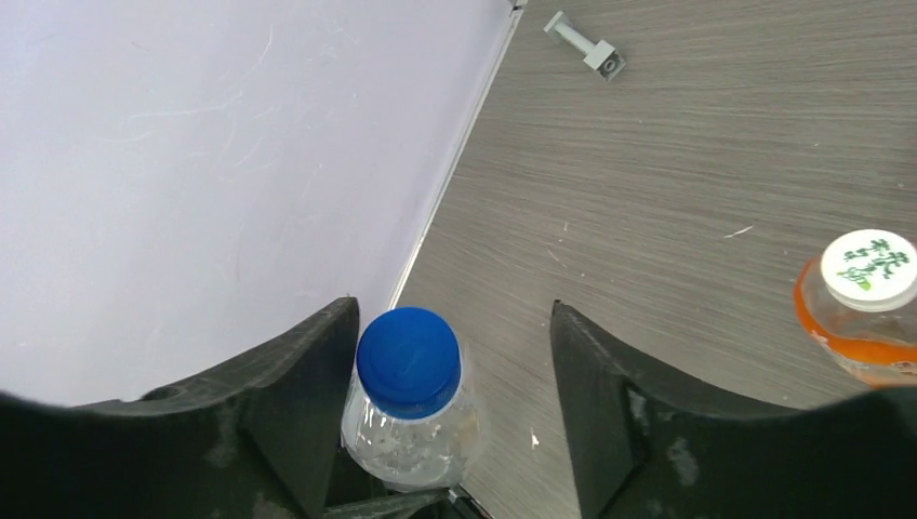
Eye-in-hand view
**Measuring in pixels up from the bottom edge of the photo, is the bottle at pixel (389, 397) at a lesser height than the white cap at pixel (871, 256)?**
yes

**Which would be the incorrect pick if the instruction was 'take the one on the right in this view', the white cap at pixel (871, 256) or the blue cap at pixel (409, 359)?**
the blue cap

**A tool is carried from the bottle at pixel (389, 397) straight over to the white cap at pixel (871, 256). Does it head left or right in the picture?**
right

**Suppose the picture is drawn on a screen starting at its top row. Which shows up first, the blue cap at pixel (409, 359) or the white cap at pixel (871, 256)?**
the white cap

